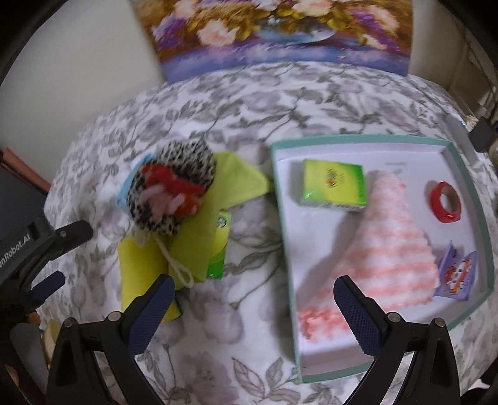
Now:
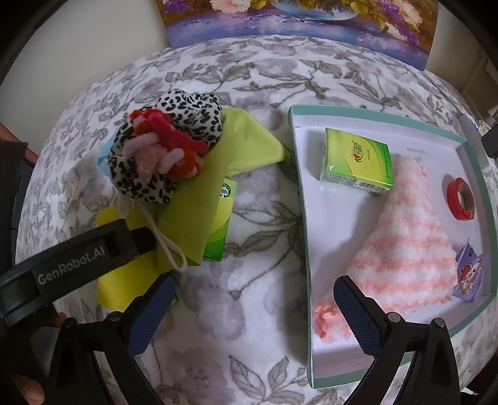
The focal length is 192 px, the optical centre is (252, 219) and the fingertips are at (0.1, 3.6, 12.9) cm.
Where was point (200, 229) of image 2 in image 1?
[202, 254]
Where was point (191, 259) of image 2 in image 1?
[197, 277]
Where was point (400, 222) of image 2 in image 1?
[372, 236]
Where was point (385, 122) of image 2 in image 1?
[362, 143]
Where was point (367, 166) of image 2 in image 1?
[340, 190]
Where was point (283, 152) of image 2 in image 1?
[268, 185]
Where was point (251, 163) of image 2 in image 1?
[241, 197]
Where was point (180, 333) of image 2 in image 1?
[190, 340]
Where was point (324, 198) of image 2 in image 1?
[305, 221]
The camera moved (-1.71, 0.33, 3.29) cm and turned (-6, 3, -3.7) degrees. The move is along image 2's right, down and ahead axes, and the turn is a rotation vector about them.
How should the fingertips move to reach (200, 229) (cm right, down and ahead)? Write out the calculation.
Same point in image 1: (202, 254)
Lens distortion: small
With the camera's turn undone = (202, 254) rotated by (6, -3, 3.7) degrees = (190, 230)
Shift in x = 190 - 200 = -10 px
Pixels from centre = 190 - 252 = -62 px
Depth = (focal length · move right - pixels from centre · move ahead) / shift = (192 · (-1.71) - (-62) · 3.29) / (-10) = (-328.32 - (-203.98)) / (-10) = -124.34 / (-10) = 12.4 cm
Right of the camera ≈ -3.5 cm
Down from the camera ≈ 0.7 cm
Offset = (right, down, depth) - fingertips = (-3.5, 0.7, 12.4) - (0.1, 3.6, 12.9) = (-3.6, -2.9, -0.5) cm
Between the fingers? no
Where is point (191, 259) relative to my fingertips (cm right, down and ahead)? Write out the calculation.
Same point in image 1: (197, 277)
Lens distortion: small
With the camera's turn undone = (197, 277) rotated by (6, -3, 3.7) degrees = (184, 253)
Shift in x = 184 - 191 = -7 px, too small to triangulate
Estimated depth ≈ 11.9 cm
Right of the camera ≈ -4.0 cm
Down from the camera ≈ 2.6 cm
Offset = (right, down, depth) - fingertips = (-4.0, 2.6, 11.9) - (0.1, 3.6, 12.9) = (-4.1, -1.0, -1.0) cm
Between the fingers? maybe
